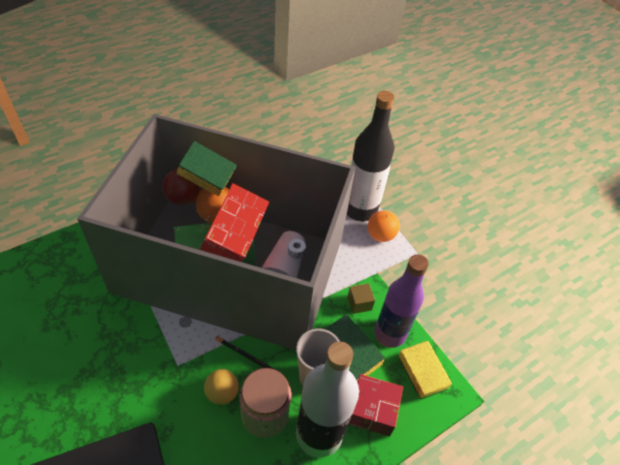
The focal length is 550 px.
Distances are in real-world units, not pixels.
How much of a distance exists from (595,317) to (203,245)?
1.71 metres

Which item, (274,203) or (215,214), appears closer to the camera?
(215,214)

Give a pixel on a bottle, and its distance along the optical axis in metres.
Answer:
(402, 304), 0.880 metres

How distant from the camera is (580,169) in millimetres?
2510

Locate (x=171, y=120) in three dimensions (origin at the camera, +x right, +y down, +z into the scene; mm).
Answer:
(-249, -202, 991)

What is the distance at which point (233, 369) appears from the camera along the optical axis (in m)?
0.95

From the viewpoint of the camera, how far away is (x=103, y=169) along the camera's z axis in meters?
2.31

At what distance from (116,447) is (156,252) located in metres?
0.31

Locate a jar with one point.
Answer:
(264, 402)

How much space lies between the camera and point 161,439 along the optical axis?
868mm

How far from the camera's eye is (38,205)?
2164 mm

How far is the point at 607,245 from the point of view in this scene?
7.365 feet

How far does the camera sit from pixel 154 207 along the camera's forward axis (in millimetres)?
1097

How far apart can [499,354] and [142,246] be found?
1.46 m

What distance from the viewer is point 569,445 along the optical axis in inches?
68.34

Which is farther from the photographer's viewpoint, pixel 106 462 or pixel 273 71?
pixel 273 71

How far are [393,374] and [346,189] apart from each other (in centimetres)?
33.5

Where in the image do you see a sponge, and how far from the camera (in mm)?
(205, 169), 949 mm

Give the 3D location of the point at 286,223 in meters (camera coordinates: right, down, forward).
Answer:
(-0.049, -0.019, 1.122)

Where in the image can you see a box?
[234,225]

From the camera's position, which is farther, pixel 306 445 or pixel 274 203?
pixel 274 203
